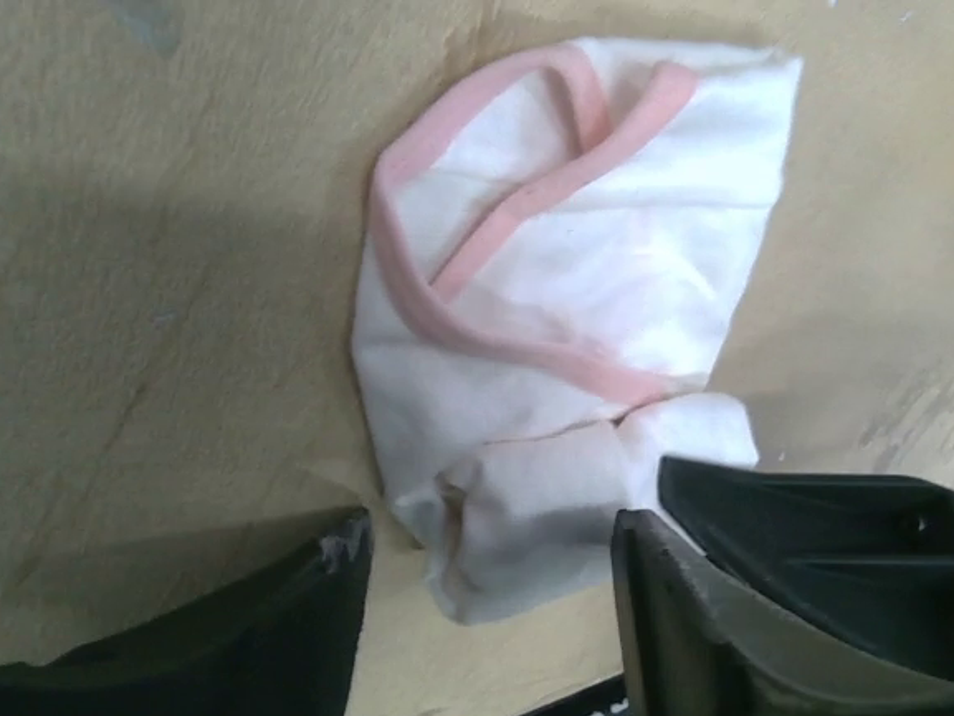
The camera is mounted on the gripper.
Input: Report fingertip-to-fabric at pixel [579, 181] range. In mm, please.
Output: 70 millimeters
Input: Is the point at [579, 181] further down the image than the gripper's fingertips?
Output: no
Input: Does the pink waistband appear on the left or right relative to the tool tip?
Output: right
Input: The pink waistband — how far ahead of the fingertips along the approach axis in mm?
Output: 36 millimeters
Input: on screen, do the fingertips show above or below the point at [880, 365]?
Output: below
